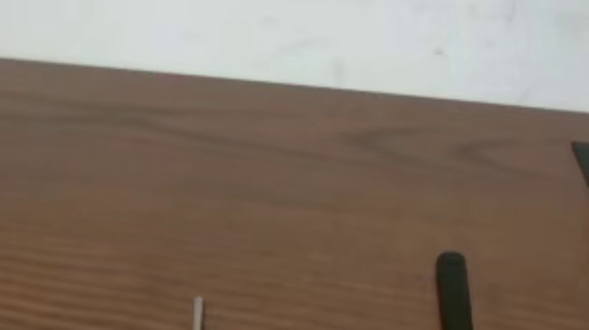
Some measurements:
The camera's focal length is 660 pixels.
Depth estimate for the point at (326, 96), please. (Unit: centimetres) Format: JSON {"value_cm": 61.1}
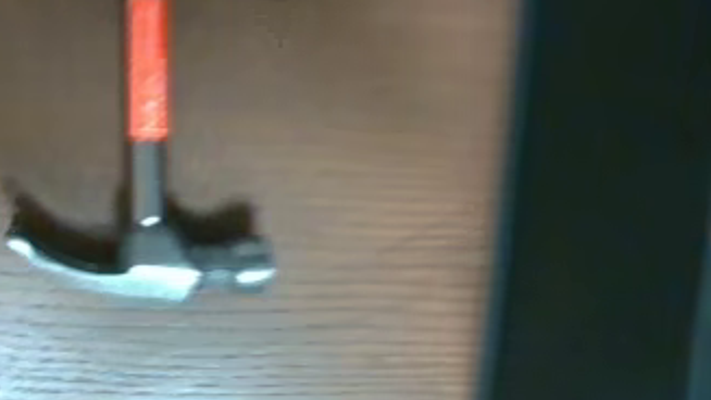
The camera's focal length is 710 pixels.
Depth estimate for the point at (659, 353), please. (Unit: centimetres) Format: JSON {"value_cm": 15.8}
